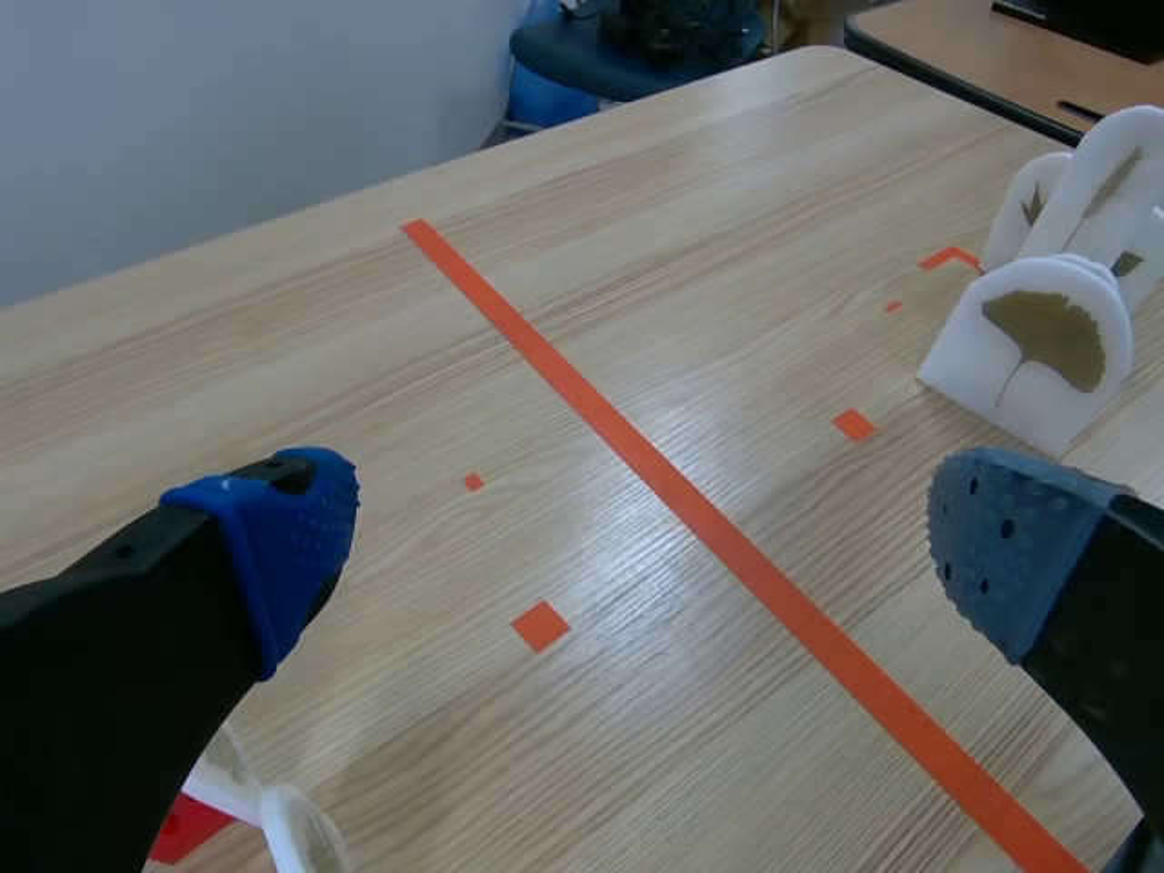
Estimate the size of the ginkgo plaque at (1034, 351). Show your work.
Real span ≈ 10.1 cm
Edges: (995, 422), (1085, 262)
Span in the image = √((1085 - 995)² + (422 - 262)²) = 184 px
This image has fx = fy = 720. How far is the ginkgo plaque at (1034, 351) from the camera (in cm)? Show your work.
Distance = focal length · real span / span in the image = 720 · 10.1 / 184 = 39.5 cm
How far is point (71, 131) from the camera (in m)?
1.001
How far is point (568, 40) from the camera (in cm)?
149.8
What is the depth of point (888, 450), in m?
0.401
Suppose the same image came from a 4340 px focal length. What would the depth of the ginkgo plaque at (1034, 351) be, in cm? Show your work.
Distance = focal length · real span / span in the image = 4340 · 10.1 / 184 = 238.2 cm
